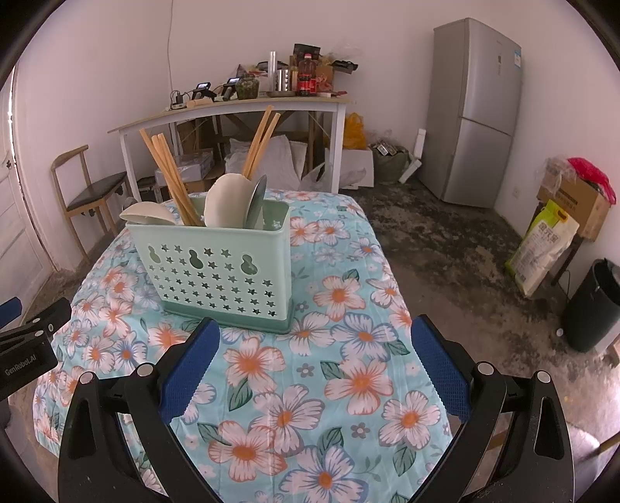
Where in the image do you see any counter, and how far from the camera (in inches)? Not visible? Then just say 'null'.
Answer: 349,386, 8 inches
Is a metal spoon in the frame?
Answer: yes
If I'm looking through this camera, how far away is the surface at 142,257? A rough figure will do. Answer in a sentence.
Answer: The distance between the lens and the surface at 142,257 is 9 inches.
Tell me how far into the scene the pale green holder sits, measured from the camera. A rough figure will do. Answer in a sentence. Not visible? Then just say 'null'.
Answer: Relative to the camera, the pale green holder sits at a depth of 9 inches.
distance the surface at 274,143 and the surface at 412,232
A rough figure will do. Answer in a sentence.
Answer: The actual distance between the surface at 274,143 and the surface at 412,232 is close to 40 inches.
